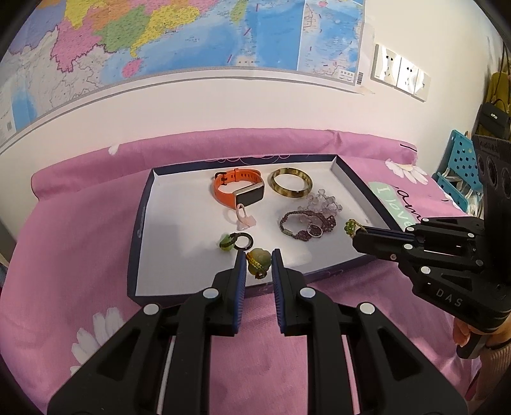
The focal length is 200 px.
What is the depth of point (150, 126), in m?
0.285
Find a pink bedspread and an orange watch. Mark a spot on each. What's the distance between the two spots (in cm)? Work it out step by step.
Pink bedspread: at (102, 183), depth: about 24.7 cm
Orange watch: at (252, 193), depth: about 23.8 cm
Difference across the image: about 25.0 cm
Depth difference = 24.7 - 23.8 = 0.9 cm
Distance = sqrt(difference across the image^2 + depth difference^2) = sqrt(25.0^2 + 0.9^2) = 25.0 cm
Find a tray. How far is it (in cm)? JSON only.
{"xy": [176, 257], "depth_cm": 18.5}
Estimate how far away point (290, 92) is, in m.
0.307
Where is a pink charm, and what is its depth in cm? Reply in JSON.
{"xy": [245, 222], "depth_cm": 21.7}
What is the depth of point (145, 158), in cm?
29.6
